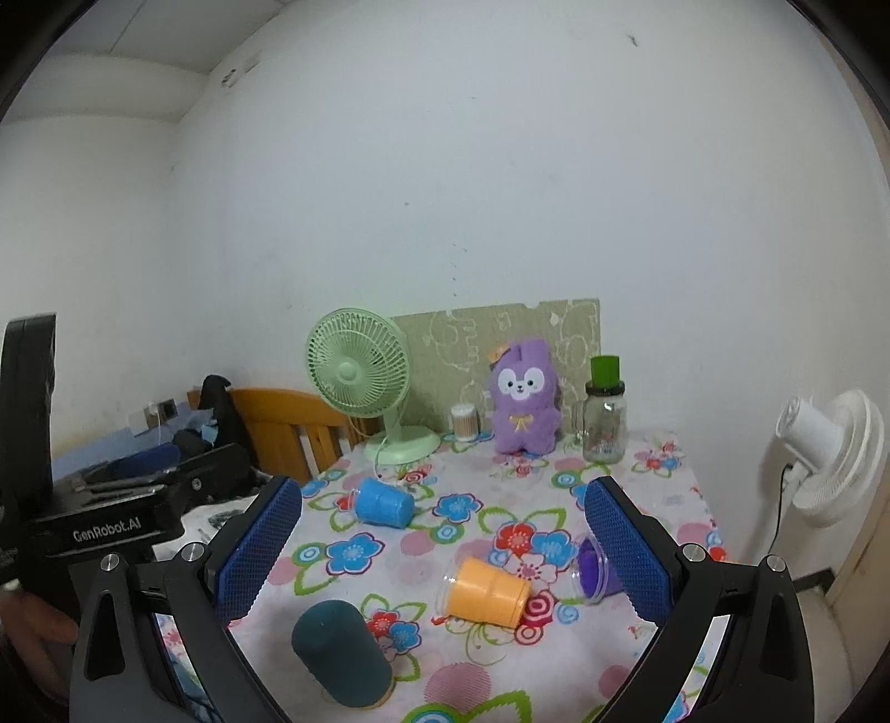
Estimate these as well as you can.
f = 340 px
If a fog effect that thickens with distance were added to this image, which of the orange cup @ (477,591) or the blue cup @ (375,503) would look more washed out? The blue cup
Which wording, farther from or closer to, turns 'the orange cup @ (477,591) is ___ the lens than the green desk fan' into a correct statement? Closer to
